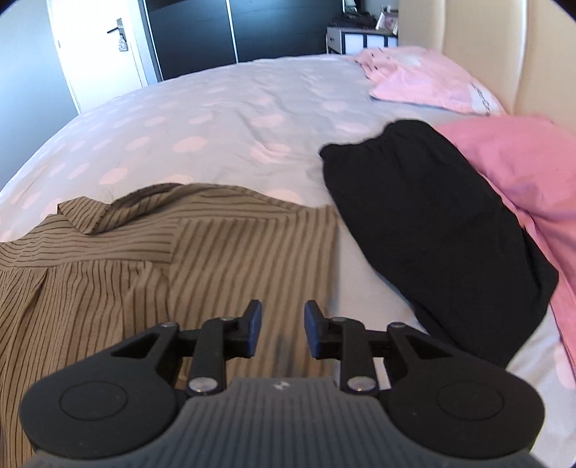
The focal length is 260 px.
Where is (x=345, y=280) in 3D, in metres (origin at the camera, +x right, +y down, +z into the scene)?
(0.058, 0.036, 0.252)

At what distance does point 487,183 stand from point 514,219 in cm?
6.8

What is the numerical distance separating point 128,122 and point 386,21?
1.454 m

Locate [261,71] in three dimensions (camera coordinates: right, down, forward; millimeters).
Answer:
(-89, -683, 926)

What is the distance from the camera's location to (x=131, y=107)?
85.3 cm

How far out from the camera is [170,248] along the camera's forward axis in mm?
275

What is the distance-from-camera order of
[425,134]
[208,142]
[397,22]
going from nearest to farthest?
[425,134]
[208,142]
[397,22]

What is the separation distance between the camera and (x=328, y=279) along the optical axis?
0.756 feet

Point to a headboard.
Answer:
[468, 40]

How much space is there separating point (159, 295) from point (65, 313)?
14.2 centimetres

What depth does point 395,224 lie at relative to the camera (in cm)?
27.4

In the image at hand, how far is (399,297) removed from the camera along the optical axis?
0.232 meters

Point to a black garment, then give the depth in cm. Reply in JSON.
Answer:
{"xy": [432, 223], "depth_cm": 26.5}

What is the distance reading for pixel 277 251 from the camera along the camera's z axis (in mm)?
260

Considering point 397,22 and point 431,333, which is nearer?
point 431,333

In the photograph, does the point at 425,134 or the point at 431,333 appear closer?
the point at 431,333

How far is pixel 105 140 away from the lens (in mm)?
633

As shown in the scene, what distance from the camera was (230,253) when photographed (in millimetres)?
258

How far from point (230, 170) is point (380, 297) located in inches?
11.40
